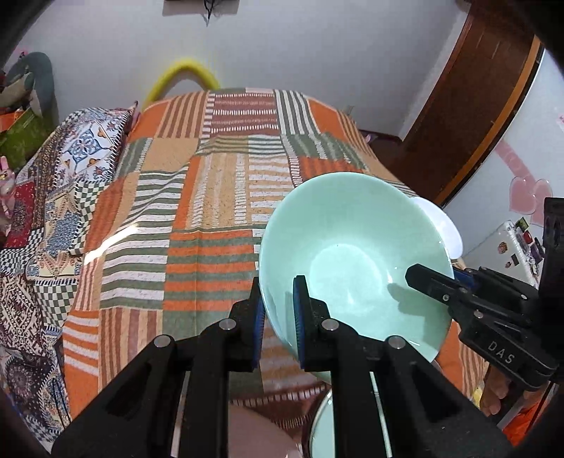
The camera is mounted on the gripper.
Operator: what is distance of the striped bedspread near [212, 197] to the camera
Robot: The camera is 331 millimeters from the striped bedspread near [212, 197].
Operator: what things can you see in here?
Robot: a patterned bedspread, pale green bowls, a brown door, a black gripper, a yellow curved object and pink wall hearts
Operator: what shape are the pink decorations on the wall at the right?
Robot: they're heart shaped.
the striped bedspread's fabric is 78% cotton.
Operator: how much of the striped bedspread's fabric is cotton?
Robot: it's 78% cotton.
Operator: Could you work out the distance between the striped bedspread near [212, 197] and the pale green bowl near [353, 253]?
Robot: I'd say 243 millimeters.
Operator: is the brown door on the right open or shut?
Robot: it looks open, swung into the room at an angle.
Operator: Can you estimate how far the spot at [322, 404] is from the spot at [363, 151]?
Robot: Somewhere around 630 millimeters.
